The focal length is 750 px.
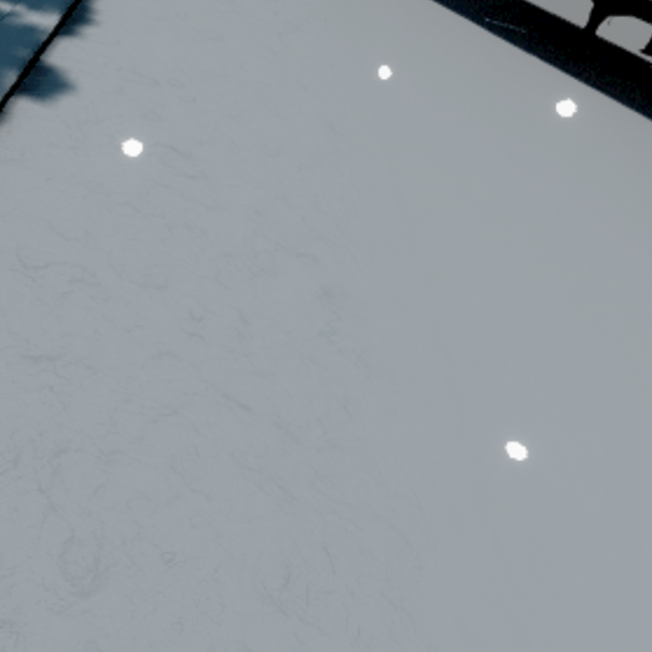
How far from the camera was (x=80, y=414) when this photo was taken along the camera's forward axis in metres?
3.03

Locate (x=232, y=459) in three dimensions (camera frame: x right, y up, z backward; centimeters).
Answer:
(-40, -52, -320)

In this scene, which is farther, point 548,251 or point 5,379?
point 548,251

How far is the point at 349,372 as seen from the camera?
12.7 ft

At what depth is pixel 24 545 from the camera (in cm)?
257

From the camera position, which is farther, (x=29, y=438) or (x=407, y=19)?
(x=407, y=19)

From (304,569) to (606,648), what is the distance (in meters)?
1.25

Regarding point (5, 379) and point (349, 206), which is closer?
point (5, 379)

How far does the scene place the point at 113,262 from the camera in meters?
3.75

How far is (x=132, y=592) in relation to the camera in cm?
264

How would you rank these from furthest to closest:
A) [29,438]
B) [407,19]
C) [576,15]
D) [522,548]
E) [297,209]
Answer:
1. [576,15]
2. [407,19]
3. [297,209]
4. [522,548]
5. [29,438]

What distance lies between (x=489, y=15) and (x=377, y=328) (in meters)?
8.31

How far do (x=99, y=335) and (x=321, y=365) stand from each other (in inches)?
43.2

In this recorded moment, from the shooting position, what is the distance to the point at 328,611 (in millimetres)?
2942

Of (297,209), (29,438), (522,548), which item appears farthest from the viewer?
(297,209)

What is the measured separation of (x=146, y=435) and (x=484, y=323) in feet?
7.93

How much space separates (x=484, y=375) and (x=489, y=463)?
0.63 m

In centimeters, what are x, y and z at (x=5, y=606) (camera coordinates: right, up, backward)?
(-101, -86, -242)

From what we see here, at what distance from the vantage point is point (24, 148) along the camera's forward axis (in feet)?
13.7

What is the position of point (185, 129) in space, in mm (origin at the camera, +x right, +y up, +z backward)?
(-980, 1372, -5022)

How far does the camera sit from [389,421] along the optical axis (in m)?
3.83

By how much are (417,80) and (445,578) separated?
222 inches

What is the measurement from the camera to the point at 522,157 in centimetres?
701
